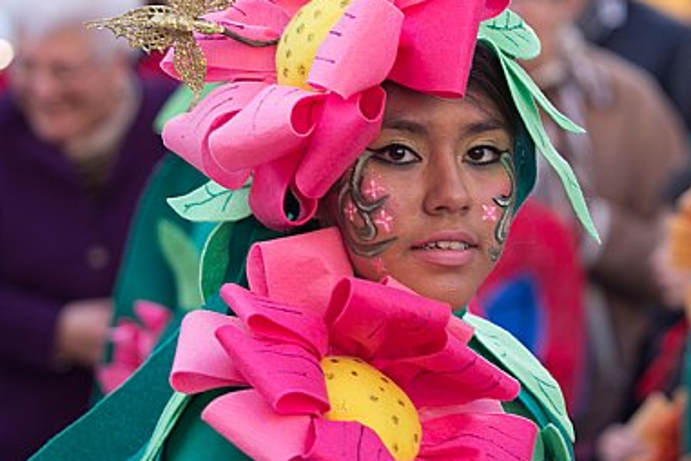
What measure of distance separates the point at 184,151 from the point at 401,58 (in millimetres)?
334

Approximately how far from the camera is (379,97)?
13.9 ft

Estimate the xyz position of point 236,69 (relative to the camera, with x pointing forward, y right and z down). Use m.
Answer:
(4.39, -0.13, -0.20)

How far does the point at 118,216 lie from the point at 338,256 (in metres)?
4.66

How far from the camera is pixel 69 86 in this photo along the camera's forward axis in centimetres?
869

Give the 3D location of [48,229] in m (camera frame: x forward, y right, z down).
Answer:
(8.89, -0.74, 0.00)

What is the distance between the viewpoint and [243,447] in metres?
3.96

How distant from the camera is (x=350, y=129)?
415cm

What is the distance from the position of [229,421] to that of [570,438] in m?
0.74

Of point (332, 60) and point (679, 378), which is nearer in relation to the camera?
point (332, 60)

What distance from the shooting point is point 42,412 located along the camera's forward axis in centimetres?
910

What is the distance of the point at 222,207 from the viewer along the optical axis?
448cm

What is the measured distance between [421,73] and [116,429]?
2.65ft

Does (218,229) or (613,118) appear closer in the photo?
(218,229)

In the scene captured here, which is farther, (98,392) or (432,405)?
(98,392)

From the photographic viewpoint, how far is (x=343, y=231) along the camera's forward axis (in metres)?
4.34

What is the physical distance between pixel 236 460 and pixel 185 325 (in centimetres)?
19

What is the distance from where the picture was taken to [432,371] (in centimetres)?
423

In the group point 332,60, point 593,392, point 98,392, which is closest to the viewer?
point 332,60

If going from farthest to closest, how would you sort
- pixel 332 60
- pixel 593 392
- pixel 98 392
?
1. pixel 593 392
2. pixel 98 392
3. pixel 332 60

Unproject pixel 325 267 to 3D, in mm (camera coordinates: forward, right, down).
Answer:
(4226, -24, 44)

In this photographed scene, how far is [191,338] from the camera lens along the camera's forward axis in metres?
4.14

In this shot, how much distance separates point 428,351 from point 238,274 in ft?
1.47
